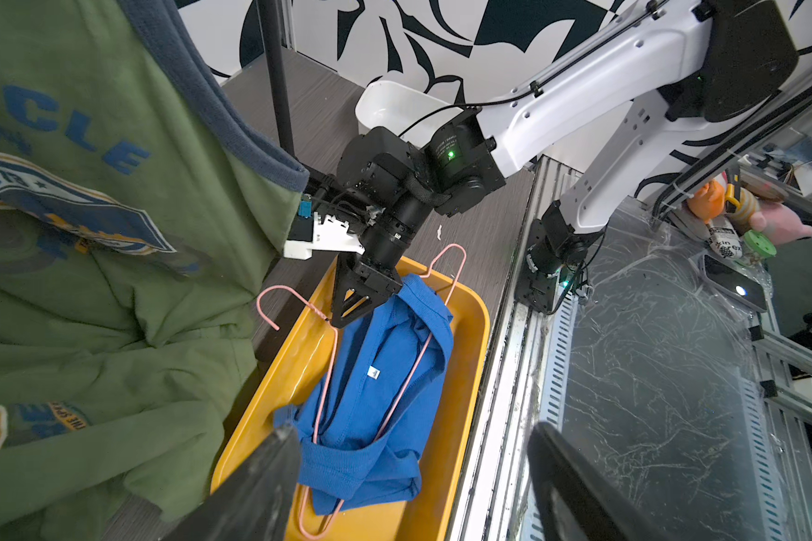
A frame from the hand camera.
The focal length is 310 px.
Getting the fingertips onto the yellow tray seen at x=401, y=525 requires moving 9 mm to the left, 350 mm down and 143 mm forward.
